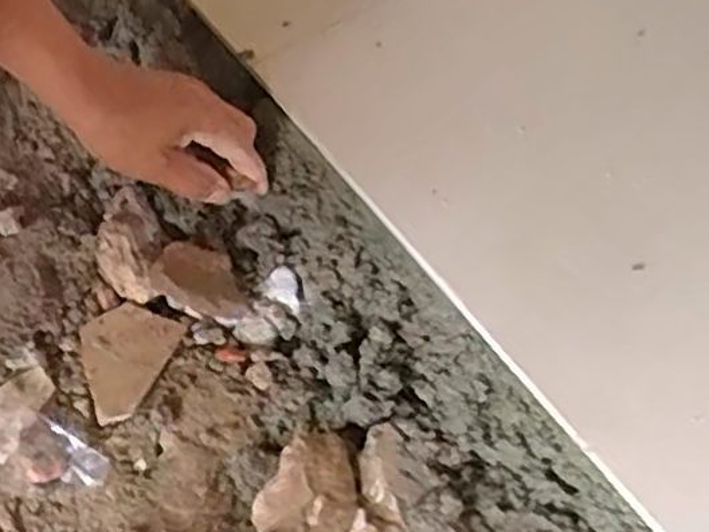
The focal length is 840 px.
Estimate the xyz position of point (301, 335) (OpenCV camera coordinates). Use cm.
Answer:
(-3.5, 4.3, 52.5)

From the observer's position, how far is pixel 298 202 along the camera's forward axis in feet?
1.741

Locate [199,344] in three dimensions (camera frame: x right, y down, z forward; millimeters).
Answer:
(-96, 48, 508)

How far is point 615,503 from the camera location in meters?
0.463

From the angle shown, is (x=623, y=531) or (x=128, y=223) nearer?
(x=623, y=531)

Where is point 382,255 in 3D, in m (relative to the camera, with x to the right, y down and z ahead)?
(0.015, -0.007, 0.523)

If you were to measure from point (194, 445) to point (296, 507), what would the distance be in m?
0.069

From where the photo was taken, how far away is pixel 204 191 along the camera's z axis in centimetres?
50.9

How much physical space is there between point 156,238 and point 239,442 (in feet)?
0.483

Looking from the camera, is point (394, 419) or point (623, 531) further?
point (394, 419)

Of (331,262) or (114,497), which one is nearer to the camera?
(114,497)

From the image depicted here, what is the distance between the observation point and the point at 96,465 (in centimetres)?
46.0

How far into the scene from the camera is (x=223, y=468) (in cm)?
48.1

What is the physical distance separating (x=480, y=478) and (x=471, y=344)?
0.074 m

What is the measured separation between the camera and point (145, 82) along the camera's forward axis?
483mm

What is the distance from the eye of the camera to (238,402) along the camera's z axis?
49.4cm

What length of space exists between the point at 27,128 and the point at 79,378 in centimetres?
19.0

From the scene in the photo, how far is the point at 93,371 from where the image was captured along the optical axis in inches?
19.22

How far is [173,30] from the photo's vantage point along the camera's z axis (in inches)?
22.85

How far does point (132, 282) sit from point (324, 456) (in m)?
0.161

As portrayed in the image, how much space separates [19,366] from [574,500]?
0.322m
